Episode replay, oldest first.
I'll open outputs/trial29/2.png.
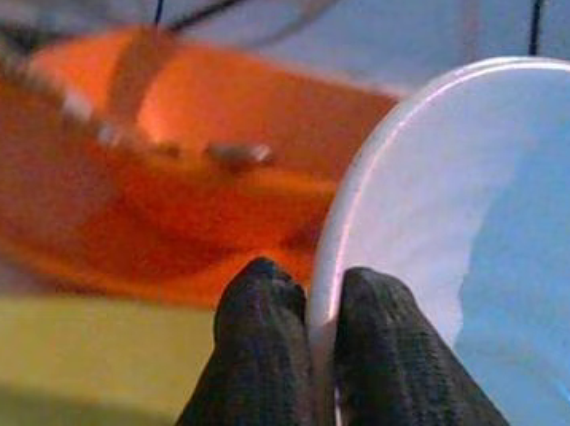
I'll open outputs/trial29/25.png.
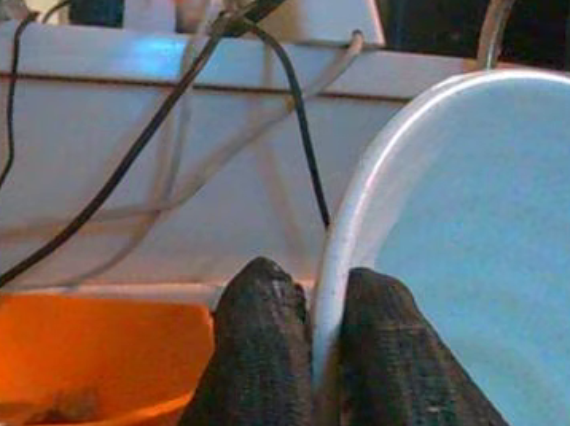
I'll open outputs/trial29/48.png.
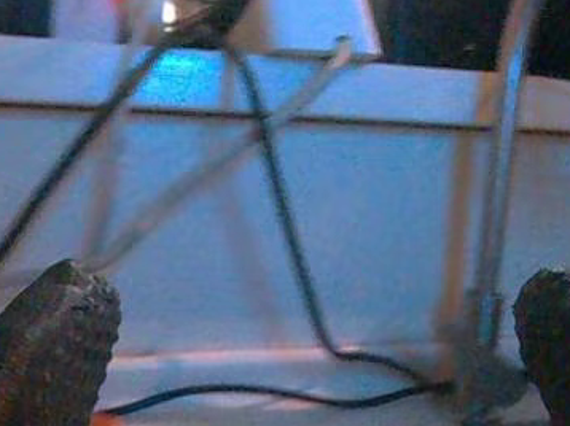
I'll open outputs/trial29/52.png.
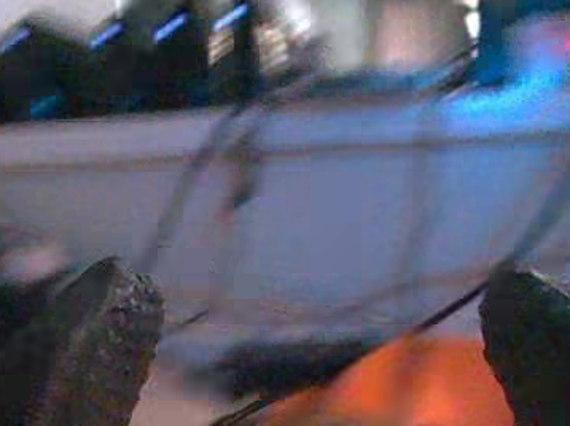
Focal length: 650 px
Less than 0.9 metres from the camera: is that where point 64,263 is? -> Yes
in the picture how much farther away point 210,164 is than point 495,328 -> 0.461 metres
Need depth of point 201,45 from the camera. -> 0.611 metres
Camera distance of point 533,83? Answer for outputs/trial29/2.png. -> 0.134 metres
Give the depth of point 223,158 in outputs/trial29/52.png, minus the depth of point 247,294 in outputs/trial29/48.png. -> 0.113 metres
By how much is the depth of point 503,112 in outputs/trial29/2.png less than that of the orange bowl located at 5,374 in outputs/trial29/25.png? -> 0.219 metres
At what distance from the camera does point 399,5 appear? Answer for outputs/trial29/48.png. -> 0.501 metres
